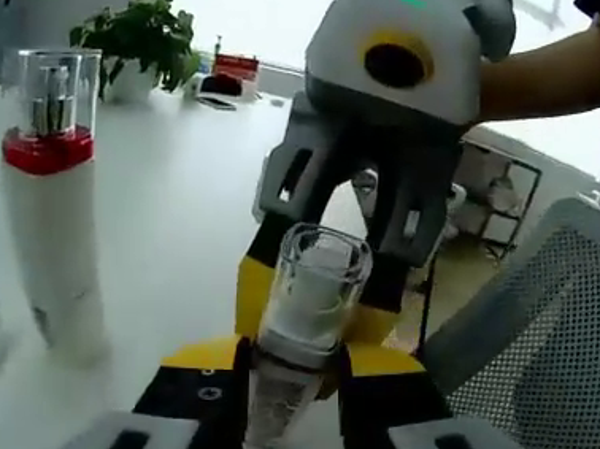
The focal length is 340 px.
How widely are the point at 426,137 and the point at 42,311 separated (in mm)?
211

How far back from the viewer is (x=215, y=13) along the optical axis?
6.584 ft

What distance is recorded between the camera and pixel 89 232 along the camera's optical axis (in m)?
0.136

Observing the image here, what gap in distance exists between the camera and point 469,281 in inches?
78.80

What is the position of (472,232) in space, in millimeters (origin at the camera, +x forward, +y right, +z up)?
(2594, 1464, -95)

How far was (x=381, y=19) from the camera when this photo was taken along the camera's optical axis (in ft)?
0.321

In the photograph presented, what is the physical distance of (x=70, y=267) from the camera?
0.127 meters

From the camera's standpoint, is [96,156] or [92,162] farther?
[96,156]

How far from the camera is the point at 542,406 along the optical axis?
13.8 centimetres

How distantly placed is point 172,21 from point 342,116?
0.863 metres

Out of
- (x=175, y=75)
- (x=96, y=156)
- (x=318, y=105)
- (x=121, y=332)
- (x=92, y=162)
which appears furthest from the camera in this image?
(x=175, y=75)

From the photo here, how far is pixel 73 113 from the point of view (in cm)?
11.1

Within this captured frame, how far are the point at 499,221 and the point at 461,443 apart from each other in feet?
9.982

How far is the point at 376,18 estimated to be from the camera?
0.098 meters

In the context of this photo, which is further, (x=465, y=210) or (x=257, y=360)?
(x=465, y=210)

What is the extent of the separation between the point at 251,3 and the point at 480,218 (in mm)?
2466

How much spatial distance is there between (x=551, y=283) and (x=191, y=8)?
8.515ft

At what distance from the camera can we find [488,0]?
0.307ft

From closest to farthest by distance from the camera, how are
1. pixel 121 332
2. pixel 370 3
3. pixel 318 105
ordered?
1. pixel 370 3
2. pixel 318 105
3. pixel 121 332

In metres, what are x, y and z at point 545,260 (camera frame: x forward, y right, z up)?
(0.174, 0.158, -0.028)

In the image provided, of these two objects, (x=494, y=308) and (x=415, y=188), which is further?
(x=494, y=308)

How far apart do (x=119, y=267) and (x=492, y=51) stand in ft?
0.931

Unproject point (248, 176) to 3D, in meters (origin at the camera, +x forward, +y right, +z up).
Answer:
(0.497, -0.078, 0.071)
